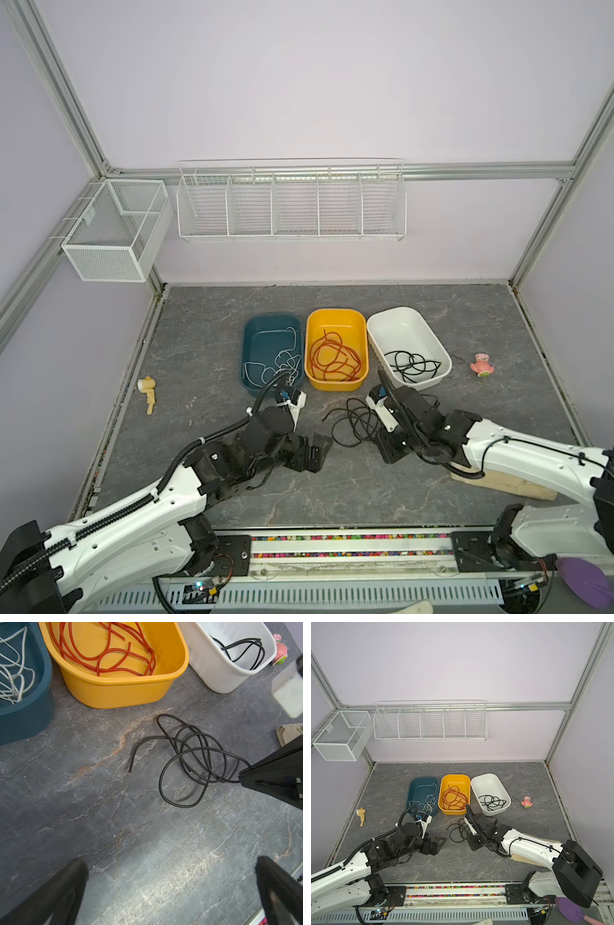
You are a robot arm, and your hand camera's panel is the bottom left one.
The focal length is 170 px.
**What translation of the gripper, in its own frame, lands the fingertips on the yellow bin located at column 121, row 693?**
Left 5.1 cm, up 7.5 cm, forward 15.7 cm.

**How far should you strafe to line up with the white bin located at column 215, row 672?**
Right 8.3 cm.

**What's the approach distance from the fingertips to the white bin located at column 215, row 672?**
25.6 cm.

